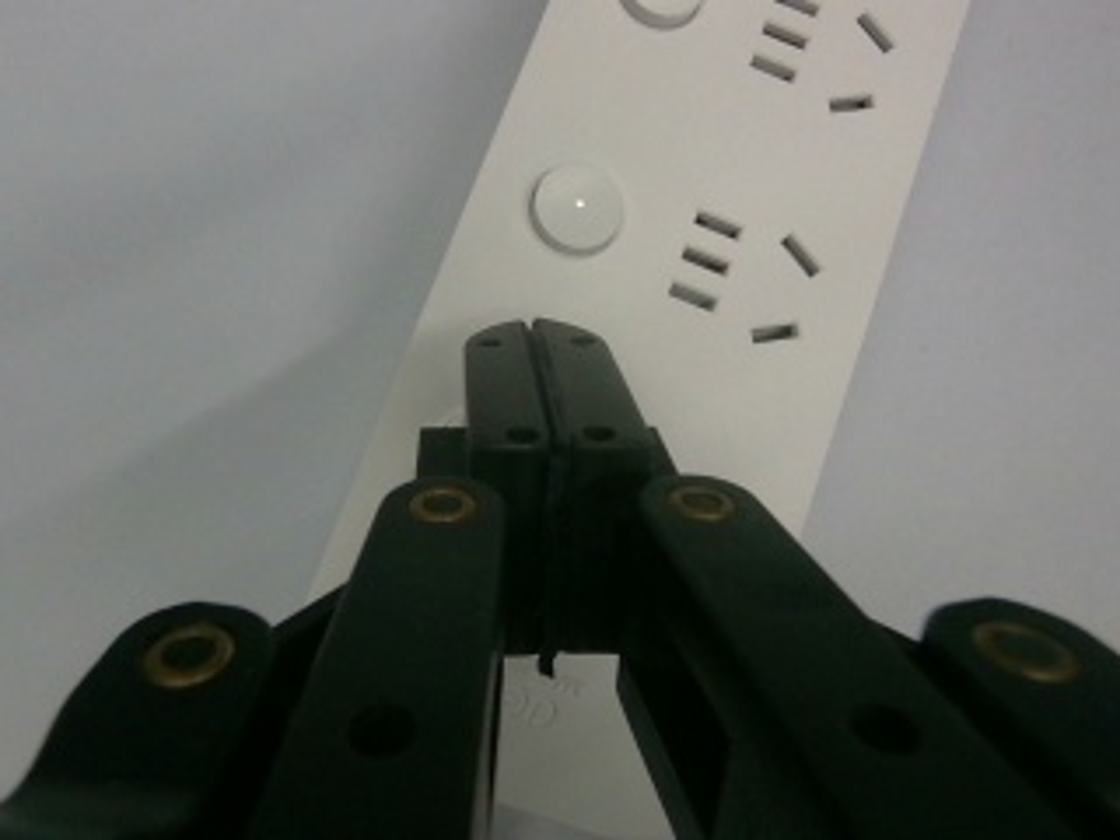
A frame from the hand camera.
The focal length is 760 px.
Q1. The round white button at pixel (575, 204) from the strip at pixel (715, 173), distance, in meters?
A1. 0.024 m

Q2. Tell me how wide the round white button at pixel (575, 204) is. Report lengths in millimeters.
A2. 15 mm

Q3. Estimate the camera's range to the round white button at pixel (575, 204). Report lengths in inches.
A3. 4.8 in

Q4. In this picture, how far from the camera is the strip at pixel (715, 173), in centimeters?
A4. 12.4 cm

